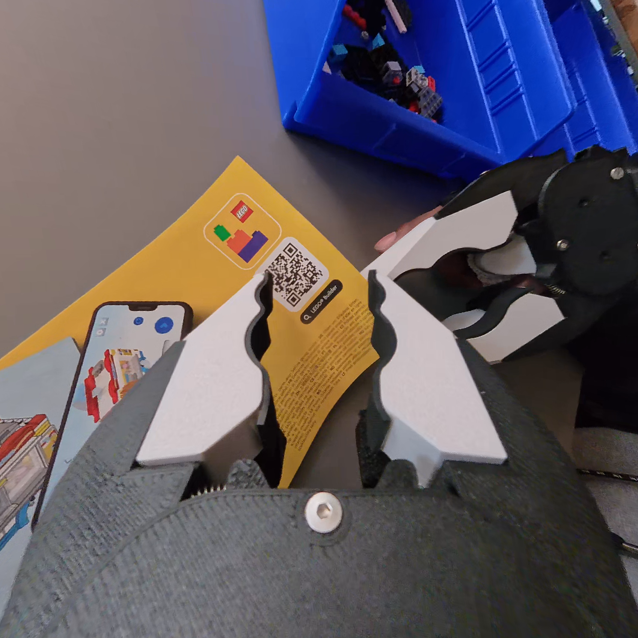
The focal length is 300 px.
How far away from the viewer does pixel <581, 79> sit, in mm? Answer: 382 mm
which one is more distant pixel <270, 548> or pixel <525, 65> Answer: Pixel <525, 65>
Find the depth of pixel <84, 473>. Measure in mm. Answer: 61 mm
